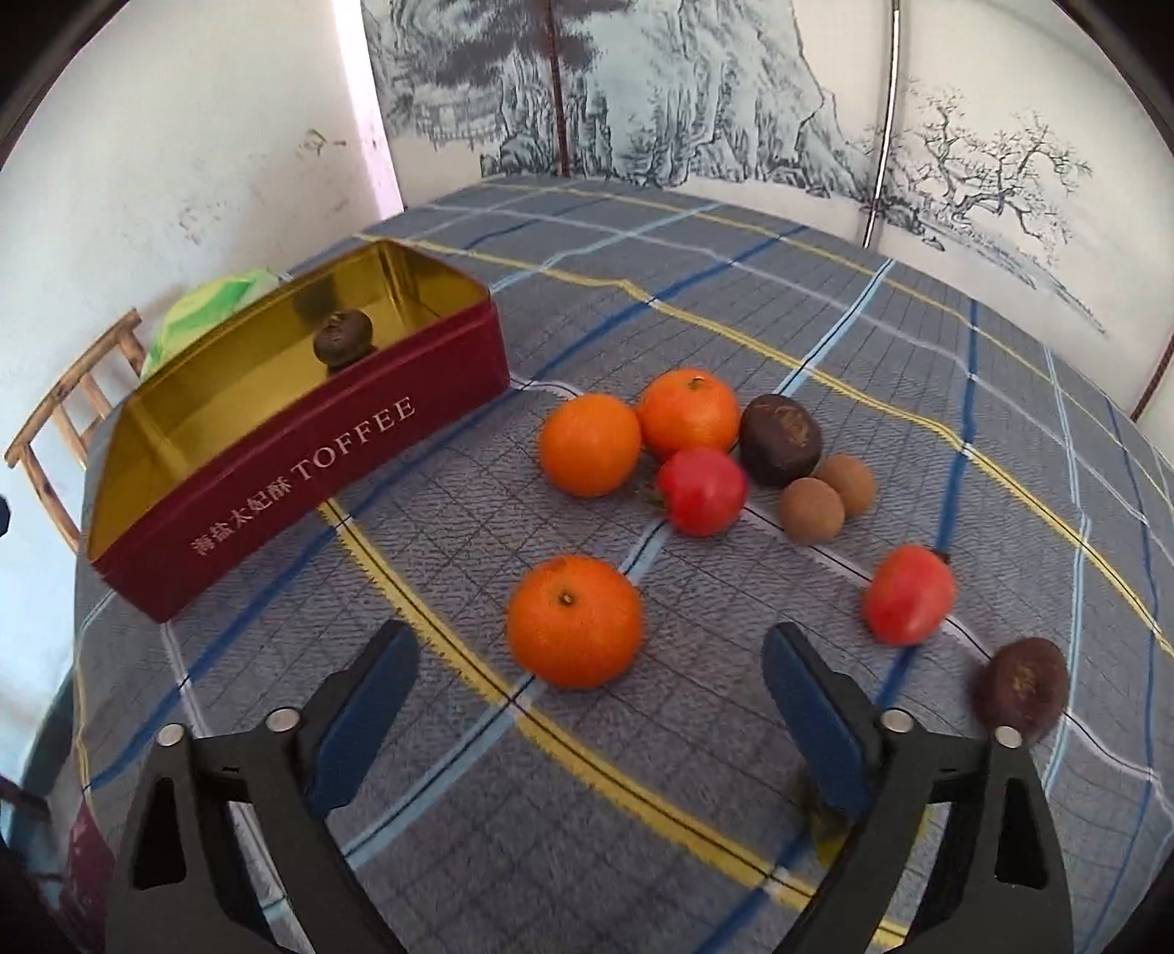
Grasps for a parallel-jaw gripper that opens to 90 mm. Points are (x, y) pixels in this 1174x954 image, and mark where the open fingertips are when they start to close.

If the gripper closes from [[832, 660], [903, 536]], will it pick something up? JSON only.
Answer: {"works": true}

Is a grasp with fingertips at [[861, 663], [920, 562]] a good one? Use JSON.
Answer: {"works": true}

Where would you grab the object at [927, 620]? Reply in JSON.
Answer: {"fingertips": [[851, 551], [936, 666]]}

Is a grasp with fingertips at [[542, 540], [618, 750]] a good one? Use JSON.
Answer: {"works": true}

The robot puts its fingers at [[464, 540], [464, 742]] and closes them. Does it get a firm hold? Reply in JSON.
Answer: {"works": false, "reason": "misses"}

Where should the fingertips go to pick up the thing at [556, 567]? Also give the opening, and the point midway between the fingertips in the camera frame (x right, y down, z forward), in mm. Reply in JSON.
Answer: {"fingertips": [[481, 649], [676, 619]], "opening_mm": 60, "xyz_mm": [-3, 42, 131]}

